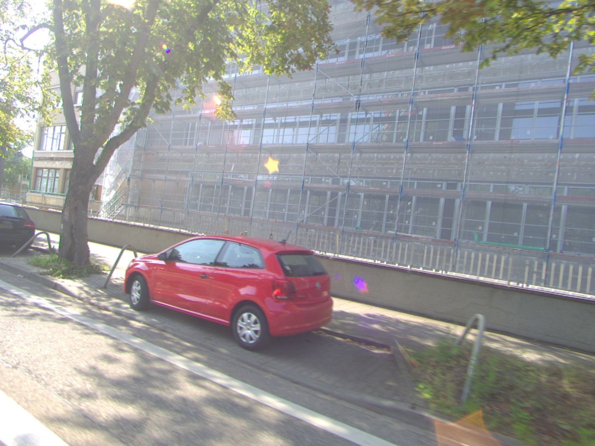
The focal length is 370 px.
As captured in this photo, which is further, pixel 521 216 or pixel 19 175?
pixel 19 175

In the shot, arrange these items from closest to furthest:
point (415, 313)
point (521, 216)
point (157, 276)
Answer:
point (157, 276) < point (415, 313) < point (521, 216)

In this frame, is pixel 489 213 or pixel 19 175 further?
pixel 19 175

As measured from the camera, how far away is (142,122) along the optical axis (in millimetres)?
8706

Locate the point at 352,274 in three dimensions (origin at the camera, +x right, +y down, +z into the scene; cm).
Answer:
(138, 124, 912)

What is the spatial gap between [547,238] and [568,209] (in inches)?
47.0

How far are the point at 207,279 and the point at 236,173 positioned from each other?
18.6m

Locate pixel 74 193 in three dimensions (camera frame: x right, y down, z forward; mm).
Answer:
(-5130, -662, 8516)

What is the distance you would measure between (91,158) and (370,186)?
11712 mm

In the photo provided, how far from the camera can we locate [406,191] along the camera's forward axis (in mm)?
16233

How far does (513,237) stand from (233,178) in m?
14.5

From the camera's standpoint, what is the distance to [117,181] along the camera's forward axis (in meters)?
30.6

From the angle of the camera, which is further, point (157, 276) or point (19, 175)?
point (19, 175)

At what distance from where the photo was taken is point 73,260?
8.64m

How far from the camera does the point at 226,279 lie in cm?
520

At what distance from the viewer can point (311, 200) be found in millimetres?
18521

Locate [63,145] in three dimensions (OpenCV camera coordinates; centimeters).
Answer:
(-2224, -711, 3538)

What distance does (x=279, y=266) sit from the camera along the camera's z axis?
4956 millimetres

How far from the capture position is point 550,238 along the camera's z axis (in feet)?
43.4

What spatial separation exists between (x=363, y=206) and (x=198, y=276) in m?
12.5

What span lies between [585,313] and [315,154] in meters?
13.8

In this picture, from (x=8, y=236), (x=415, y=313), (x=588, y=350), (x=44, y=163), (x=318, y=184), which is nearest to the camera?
(x=588, y=350)

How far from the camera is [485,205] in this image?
14394mm
